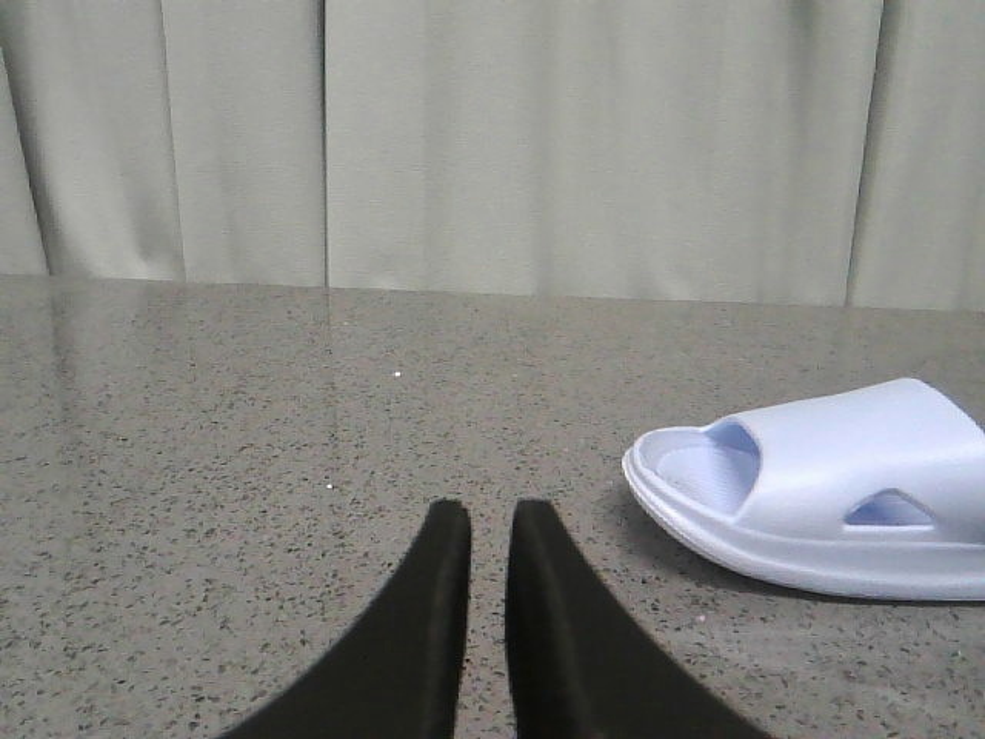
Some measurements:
<question>If you want to line up with the slipper seen at (831, 493), is it a left or a right move?</question>
<answer>Right</answer>
<question>Given the gripper's current pointing direction, how far ahead of the fingertips is the slipper seen at (831, 493) (centimeters)?</question>
<answer>13.5 cm</answer>
